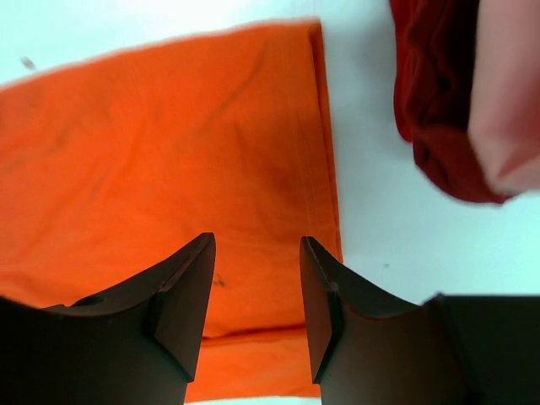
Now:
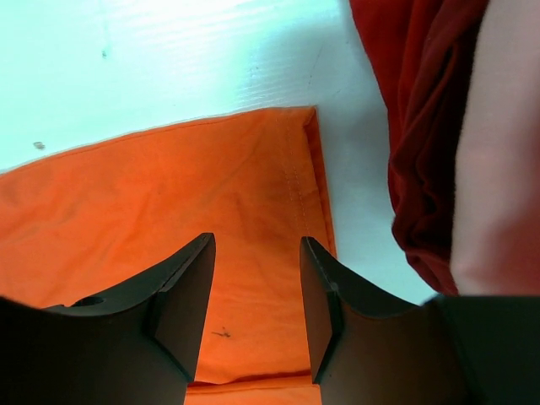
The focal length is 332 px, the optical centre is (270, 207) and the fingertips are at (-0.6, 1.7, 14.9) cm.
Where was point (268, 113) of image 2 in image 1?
[271, 27]
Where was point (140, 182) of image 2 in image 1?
[135, 106]
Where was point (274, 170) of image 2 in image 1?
[276, 93]
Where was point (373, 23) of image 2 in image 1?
out of view
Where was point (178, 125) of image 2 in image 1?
[175, 40]
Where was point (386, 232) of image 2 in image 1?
[391, 167]
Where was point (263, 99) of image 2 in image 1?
[264, 7]
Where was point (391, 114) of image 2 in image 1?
[398, 27]
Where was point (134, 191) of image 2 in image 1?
[128, 116]
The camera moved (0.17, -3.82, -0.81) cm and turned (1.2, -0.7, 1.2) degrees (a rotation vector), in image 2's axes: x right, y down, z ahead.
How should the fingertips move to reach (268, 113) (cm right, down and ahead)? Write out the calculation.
In image 1: (271, 27)
Lens distortion: small
With the camera's turn undone = (271, 27) rotated by (-1.2, 0.7, -1.2) degrees = (271, 36)
Shift in y = 36 - 113 = -77 px
Pixels from centre = 36 - 207 = -171 px
Depth = (focal length · move down - pixels from centre · move ahead) / shift = (332 · (-3.82) - (-171) · (-0.81)) / (-77) = (-1268.24 - 138.51) / (-77) = -1406.75 / (-77) = 18.3 cm
Right of the camera = (x - centre x) · depth / focal length = (268 - 270) · 18.3 / 332 = -0.1 cm
Down from the camera = (y - centre y) · depth / focal length = (113 - 207) · 18.3 / 332 = -5.2 cm
From the fingertips = (right, down, depth) - fingertips = (-0.1, -5.2, 18.3) - (-0.6, 1.7, 14.9) = (0.5, -6.9, 3.4) cm
Would closing now pinch that exact spot? no
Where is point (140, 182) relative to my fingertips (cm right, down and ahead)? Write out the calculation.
In image 1: (135, 106)
Lens distortion: small
With the camera's turn undone = (135, 106) rotated by (-1.2, 0.7, -1.2) degrees = (139, 117)
Shift in y = 117 - 182 = -65 px
Pixels from centre = 117 - 207 = -90 px
Depth = (focal length · move down - pixels from centre · move ahead) / shift = (332 · (-3.82) - (-90) · (-0.81)) / (-65) = (-1268.24 - 72.9) / (-65) = -1341.14 / (-65) = 20.6 cm
Right of the camera = (x - centre x) · depth / focal length = (140 - 270) · 20.6 / 332 = -8.1 cm
Down from the camera = (y - centre y) · depth / focal length = (182 - 207) · 20.6 / 332 = -1.6 cm
From the fingertips = (right, down, depth) - fingertips = (-8.1, -1.6, 20.6) - (-0.6, 1.7, 14.9) = (-7.5, -3.3, 5.7) cm
Would closing now pinch that exact spot? no
